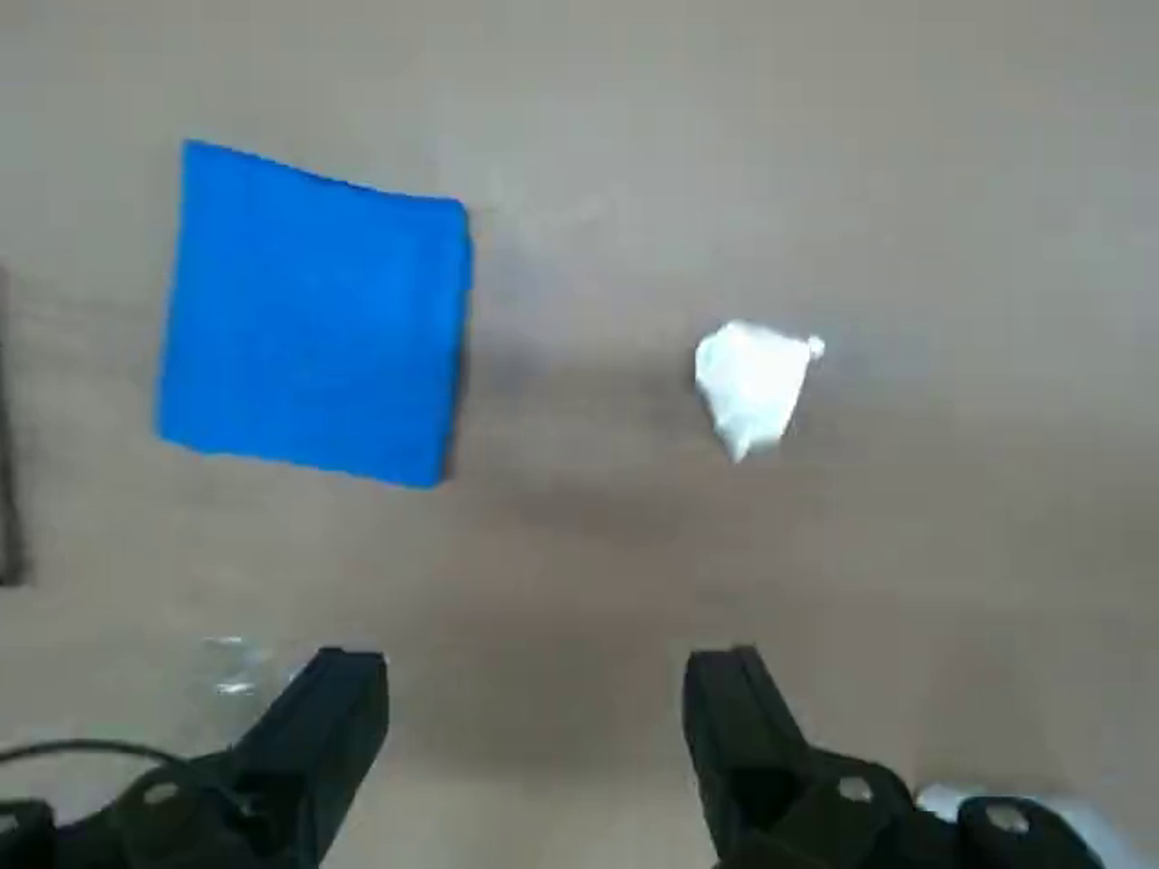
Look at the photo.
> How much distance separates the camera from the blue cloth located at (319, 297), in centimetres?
43.3 centimetres
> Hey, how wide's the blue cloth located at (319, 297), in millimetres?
178 millimetres
